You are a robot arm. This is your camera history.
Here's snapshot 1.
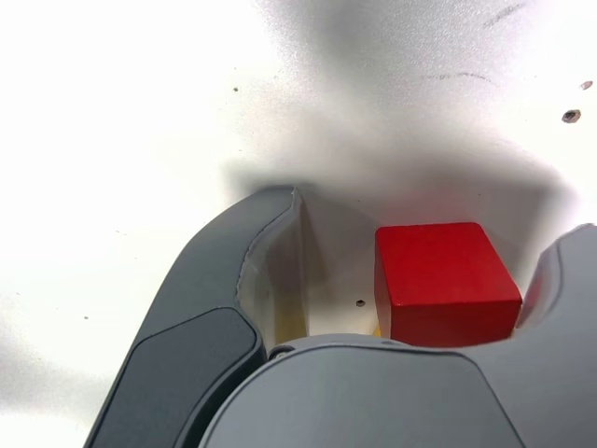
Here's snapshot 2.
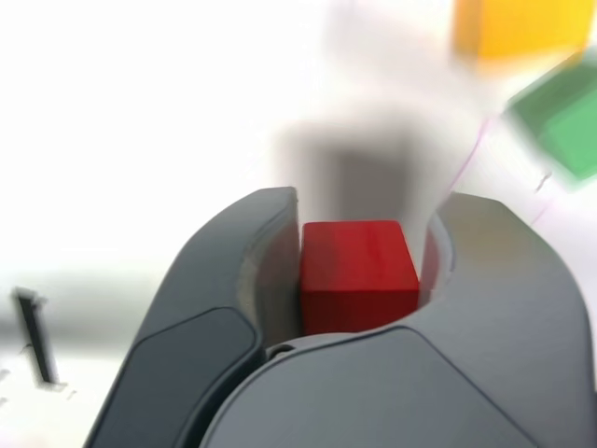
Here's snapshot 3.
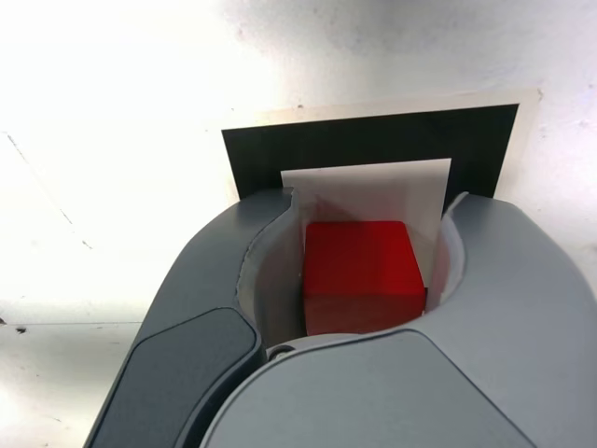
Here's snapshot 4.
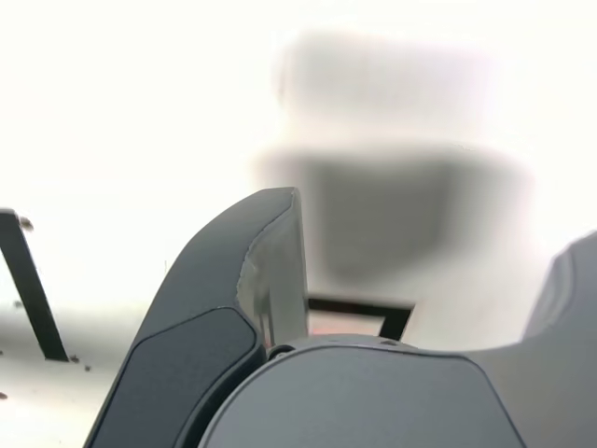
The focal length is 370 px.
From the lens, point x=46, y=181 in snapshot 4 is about 22 cm away.
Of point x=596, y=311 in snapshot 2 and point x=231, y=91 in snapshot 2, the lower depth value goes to point x=231, y=91 in snapshot 2.
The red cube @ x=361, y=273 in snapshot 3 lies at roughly 12 cm from the camera.
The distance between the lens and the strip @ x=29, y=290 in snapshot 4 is 26 cm.
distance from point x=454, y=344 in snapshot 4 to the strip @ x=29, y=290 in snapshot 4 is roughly 32 cm
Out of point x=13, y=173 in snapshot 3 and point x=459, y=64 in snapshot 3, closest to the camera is point x=459, y=64 in snapshot 3.
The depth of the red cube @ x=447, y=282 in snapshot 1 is 11 cm.
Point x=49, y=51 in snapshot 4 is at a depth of 18 cm.
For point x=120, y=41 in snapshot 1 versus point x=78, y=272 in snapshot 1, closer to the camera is point x=120, y=41 in snapshot 1.
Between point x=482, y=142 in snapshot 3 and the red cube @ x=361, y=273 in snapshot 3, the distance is 6 cm.
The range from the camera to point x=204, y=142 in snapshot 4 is 20 cm.
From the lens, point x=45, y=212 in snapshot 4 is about 23 cm away.
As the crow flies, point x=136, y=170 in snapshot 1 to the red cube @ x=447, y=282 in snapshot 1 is 11 cm.
